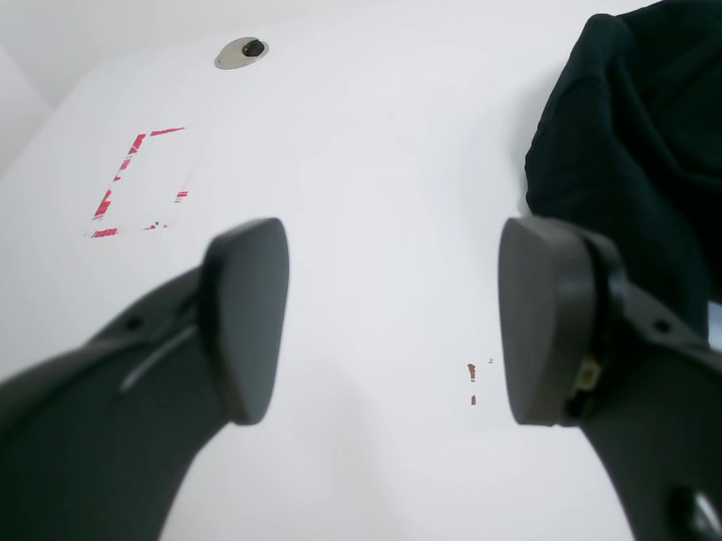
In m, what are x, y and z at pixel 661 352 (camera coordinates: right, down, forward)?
(0.045, 0.012, 0.068)

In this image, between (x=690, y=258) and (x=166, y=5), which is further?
(x=166, y=5)

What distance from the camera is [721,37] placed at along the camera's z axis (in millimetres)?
297

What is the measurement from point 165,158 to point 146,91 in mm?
165

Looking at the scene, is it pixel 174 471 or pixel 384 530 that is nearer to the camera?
pixel 174 471

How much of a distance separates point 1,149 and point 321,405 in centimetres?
73.8

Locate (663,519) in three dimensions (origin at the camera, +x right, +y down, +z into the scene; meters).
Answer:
(0.047, 0.038, 0.069)

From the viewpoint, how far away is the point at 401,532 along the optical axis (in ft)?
0.68

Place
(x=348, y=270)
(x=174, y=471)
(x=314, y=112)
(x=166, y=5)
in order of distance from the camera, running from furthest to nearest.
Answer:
(x=166, y=5) > (x=314, y=112) > (x=348, y=270) > (x=174, y=471)

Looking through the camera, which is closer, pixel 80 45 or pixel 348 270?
pixel 348 270

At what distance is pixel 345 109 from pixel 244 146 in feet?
0.32

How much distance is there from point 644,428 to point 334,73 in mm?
502

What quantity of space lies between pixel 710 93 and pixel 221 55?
0.53 metres

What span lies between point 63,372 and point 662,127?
11.51 inches

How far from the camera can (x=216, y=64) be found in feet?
1.97

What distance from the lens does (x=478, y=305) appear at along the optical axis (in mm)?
272

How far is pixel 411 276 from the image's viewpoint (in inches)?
11.79

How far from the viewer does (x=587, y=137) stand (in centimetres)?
24.1

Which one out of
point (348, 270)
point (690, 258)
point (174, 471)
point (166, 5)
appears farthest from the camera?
point (166, 5)

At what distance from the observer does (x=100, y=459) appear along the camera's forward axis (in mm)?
70

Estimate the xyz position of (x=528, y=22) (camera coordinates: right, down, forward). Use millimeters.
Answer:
(170, -251, 477)

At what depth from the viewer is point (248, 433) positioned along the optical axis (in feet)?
0.85

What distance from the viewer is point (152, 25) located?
2.284 ft
